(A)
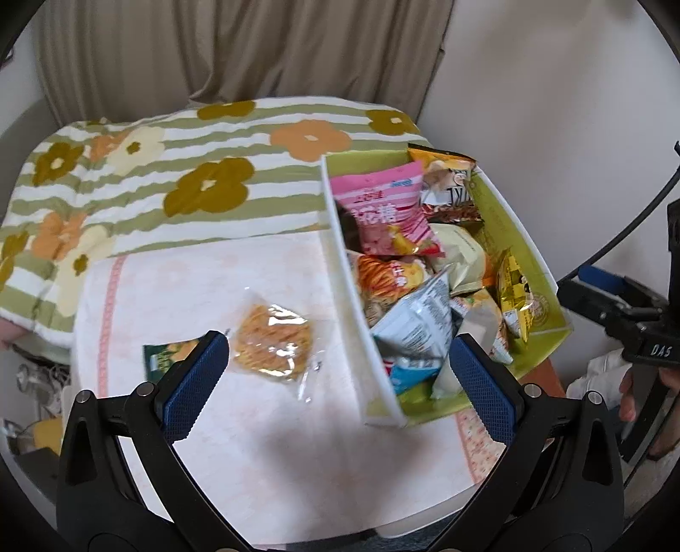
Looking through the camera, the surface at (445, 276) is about 26.3 centimetres away.
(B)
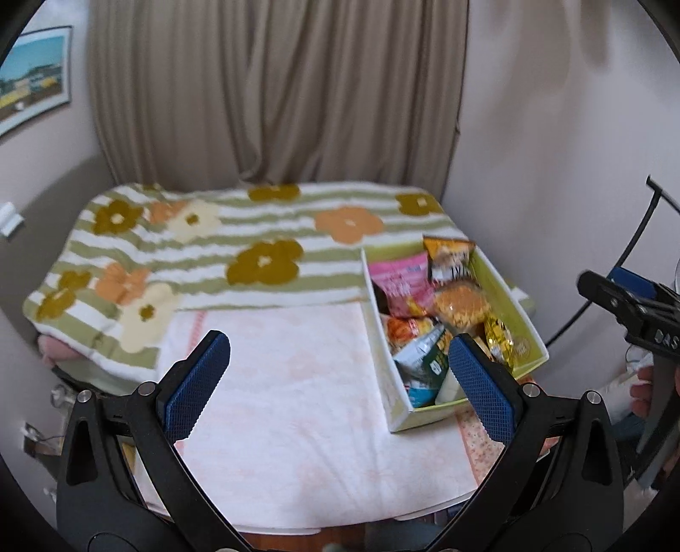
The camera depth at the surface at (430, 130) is 130.6 centimetres.
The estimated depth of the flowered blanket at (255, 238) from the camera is 102.6 centimetres.
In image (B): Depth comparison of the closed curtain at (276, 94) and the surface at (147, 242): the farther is the closed curtain at (276, 94).
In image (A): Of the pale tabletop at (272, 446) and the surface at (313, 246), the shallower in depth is the pale tabletop at (272, 446).
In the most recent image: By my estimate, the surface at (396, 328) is 42.2 centimetres from the camera.
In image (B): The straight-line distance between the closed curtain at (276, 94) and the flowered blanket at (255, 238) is 76.5 centimetres.
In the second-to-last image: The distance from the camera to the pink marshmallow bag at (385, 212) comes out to 27.5 centimetres.
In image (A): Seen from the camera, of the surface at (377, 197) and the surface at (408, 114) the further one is the surface at (408, 114).
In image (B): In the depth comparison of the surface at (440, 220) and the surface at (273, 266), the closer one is the surface at (273, 266).
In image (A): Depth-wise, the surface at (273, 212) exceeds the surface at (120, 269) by 35.6 centimetres.
